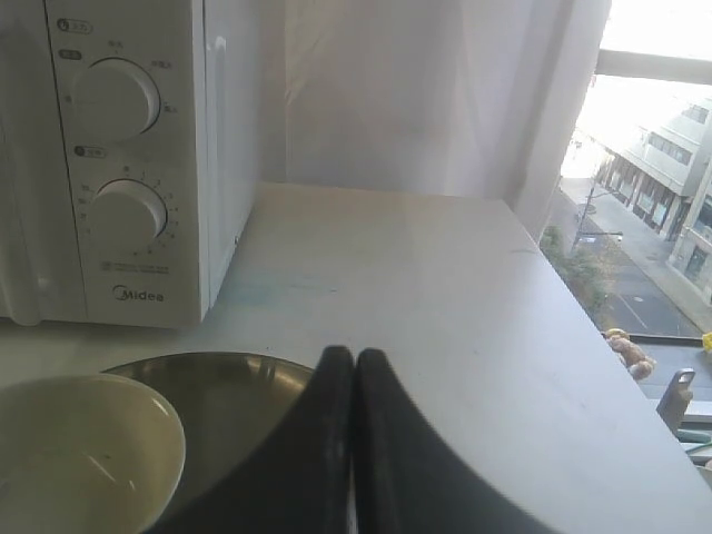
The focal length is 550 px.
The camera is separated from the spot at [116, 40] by 295 mm.
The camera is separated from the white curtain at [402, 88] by 698 mm.
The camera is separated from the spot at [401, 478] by 70 mm.
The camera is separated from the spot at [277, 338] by 398 mm.
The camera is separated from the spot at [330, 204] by 644 mm.
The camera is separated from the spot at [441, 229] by 598 mm.
